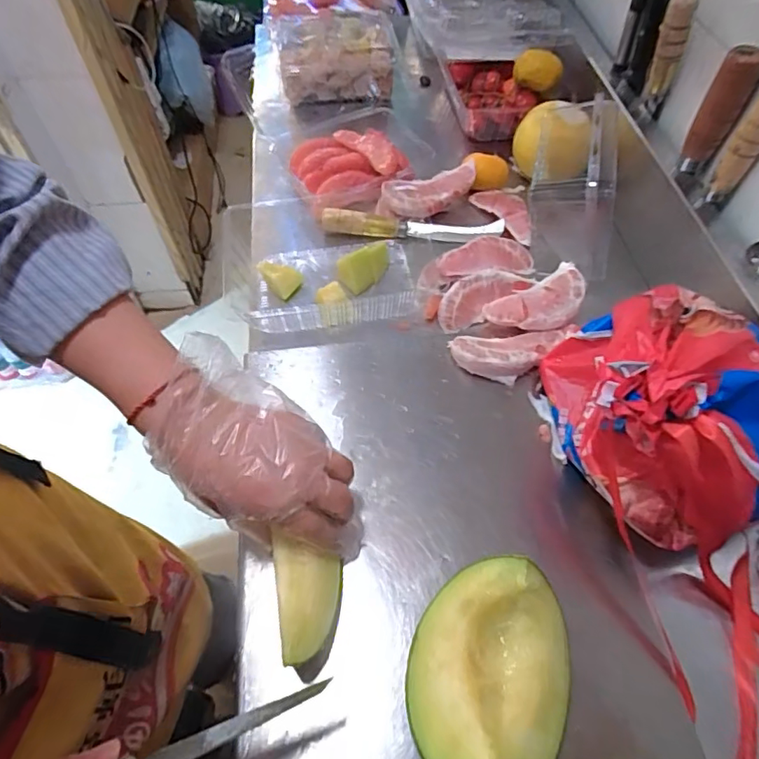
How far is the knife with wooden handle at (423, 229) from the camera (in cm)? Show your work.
Endpoints: (319, 221), (504, 233)
Real span ≈ 20.9 cm
Span in the image = sqrt((504 - 319)^2 + (233 - 221)^2) = 185 px
Focal length ≈ 530 px
Distance = focal length * real span / span in the image = 530 * 20.9 / 185 = 59.9 cm
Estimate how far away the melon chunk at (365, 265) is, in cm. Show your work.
Endpoints: (337, 279), (389, 255)
Real span ≈ 6.0 cm
Span in the image = sqrt((389 - 337)^2 + (279 - 255)^2) = 57 px
Distance = focal length * real span / span in the image = 530 * 6.0 / 57 = 55.8 cm
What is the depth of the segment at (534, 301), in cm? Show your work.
Endpoints: (487, 322), (579, 271)
Real span ≈ 10.3 cm
Span in the image = sqrt((579 - 487)^2 + (322 - 271)^2) = 105 px
Distance = focal length * real span / span in the image = 530 * 10.3 / 105 = 52.0 cm
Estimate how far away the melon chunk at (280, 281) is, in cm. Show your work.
Endpoints: (262, 261), (295, 293)
Real span ≈ 4.8 cm
Span in the image = sqrt((295 - 262)^2 + (293 - 261)^2) = 46 px
Distance = focal length * real span / span in the image = 530 * 4.8 / 46 = 55.3 cm
